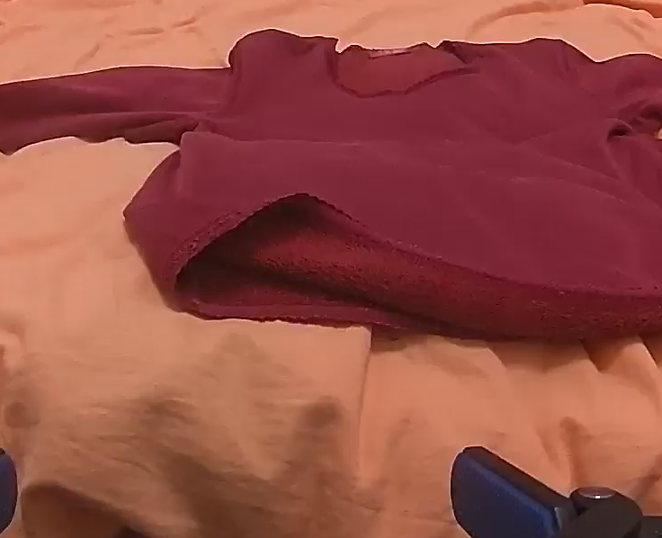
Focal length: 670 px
> Range to the spot at pixel [585, 194], in centimeters?
approx. 34.6 cm
> What distance separates the spot at pixel [84, 380] from the camera, in centimeters?
approx. 21.7 cm
> Tell me the distance between the camera and the spot at pixel [532, 396]. Report lengths in centimeters.
approx. 25.2 cm
> Does the spot at pixel [559, 237] or the spot at pixel [38, 341] sit farther from the camera?
the spot at pixel [559, 237]
> is the spot at pixel [340, 450] behind the spot at pixel [525, 125] depth-wise
Reply YES or NO.
NO
> What's the length of the vector from the spot at pixel [532, 396] to the spot at pixel [340, 450], in centimeters?
approx. 8.1 cm
